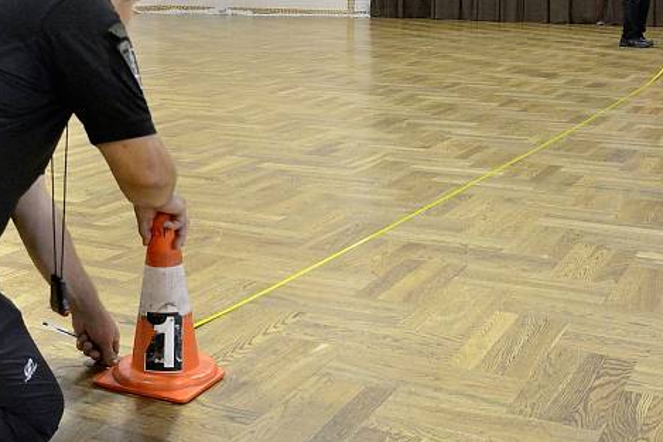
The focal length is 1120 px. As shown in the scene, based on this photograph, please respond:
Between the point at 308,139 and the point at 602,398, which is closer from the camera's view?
the point at 602,398

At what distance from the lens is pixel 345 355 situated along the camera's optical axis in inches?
97.5

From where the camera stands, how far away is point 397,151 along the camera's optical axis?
4966 mm

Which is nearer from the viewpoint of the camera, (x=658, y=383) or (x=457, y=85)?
(x=658, y=383)

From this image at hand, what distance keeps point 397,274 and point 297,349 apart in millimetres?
641

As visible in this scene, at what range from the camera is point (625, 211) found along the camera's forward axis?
12.7 feet

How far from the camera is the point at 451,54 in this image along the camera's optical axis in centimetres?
1004

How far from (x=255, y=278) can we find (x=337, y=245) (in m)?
0.42

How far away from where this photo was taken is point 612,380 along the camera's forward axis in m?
2.35

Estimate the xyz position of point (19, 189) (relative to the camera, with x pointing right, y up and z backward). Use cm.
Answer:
(-52, 5, -185)

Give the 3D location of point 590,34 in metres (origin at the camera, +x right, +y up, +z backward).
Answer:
(2.93, 2.12, -12.83)

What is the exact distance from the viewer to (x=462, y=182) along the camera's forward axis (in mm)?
4323

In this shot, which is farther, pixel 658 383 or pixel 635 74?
pixel 635 74

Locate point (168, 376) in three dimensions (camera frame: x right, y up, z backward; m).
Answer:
(-0.33, -0.31, -2.25)

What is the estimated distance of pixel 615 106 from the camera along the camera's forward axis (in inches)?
256

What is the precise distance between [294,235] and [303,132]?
200 centimetres

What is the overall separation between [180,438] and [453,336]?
31.1 inches

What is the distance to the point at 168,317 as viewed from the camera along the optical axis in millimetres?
2235

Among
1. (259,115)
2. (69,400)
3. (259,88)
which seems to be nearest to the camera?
(69,400)

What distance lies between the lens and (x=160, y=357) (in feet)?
7.38

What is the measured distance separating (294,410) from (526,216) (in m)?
1.79

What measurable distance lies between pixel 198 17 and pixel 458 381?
46.1 ft

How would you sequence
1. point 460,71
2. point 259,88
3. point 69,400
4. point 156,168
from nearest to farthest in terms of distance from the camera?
point 156,168, point 69,400, point 259,88, point 460,71
